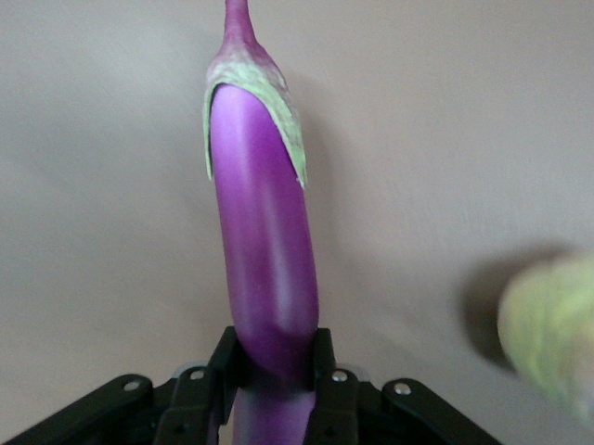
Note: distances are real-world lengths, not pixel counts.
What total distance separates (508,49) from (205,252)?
19.3 centimetres

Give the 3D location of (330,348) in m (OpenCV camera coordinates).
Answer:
(0.012, 0.048, 0.142)

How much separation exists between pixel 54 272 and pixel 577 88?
1.003ft

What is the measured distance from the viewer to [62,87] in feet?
0.662

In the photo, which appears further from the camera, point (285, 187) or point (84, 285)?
point (84, 285)

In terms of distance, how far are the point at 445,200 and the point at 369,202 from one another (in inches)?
1.59

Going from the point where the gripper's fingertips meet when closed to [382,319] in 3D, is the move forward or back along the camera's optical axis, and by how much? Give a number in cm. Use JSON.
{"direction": "forward", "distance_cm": 3.6}

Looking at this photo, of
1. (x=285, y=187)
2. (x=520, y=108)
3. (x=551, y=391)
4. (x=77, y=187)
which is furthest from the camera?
(x=77, y=187)

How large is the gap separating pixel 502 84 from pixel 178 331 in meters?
0.223

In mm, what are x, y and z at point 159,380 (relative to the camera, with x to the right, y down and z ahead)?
(-85, 93, 216)

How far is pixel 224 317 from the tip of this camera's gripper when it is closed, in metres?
0.056

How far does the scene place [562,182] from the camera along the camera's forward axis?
186 mm

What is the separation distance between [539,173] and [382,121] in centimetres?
8.6

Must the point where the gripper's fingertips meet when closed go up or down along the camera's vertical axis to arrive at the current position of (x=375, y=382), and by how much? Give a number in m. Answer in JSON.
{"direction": "down", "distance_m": 0.027}

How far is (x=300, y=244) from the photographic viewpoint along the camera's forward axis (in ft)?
0.453

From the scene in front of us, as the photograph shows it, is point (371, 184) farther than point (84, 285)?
No

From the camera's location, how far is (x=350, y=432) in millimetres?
85

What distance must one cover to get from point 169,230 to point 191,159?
0.139ft

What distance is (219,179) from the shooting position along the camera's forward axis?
0.134 m

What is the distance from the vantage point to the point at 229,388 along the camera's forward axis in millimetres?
136

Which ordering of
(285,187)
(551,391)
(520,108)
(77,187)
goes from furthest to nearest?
(77,187) > (520,108) > (551,391) > (285,187)

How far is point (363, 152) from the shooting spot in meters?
0.192

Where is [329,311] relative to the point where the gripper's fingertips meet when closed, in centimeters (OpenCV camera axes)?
(2.7, -1.5, 3.7)

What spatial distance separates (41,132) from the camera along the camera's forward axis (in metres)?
0.206

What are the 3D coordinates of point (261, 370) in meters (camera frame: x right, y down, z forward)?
(-0.015, 0.055, 0.138)

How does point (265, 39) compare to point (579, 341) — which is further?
point (265, 39)

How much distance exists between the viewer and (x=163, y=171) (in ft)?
0.665
